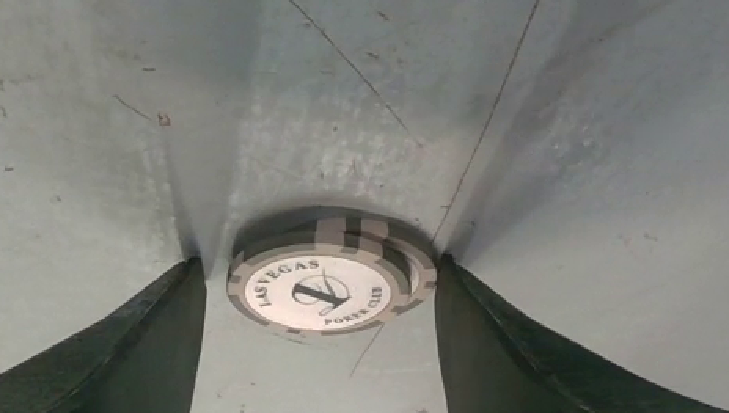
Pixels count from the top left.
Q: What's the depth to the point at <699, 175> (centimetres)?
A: 12.9 centimetres from the camera.
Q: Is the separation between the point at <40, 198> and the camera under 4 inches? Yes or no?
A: No.
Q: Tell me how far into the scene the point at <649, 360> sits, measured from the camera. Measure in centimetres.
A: I'd say 19.5 centimetres.
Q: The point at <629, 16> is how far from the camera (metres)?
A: 0.099 metres.
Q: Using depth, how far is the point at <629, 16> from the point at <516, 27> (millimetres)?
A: It comes to 16 millimetres.
